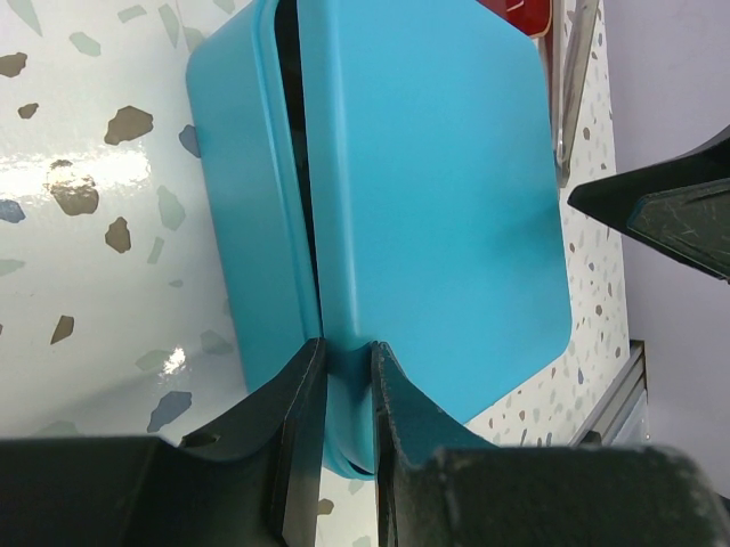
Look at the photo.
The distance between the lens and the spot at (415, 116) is 0.159 metres.
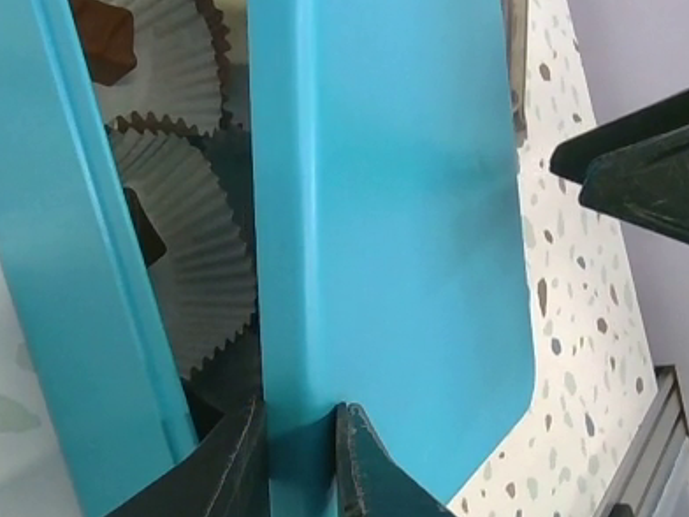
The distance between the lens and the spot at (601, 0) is 0.586 metres.
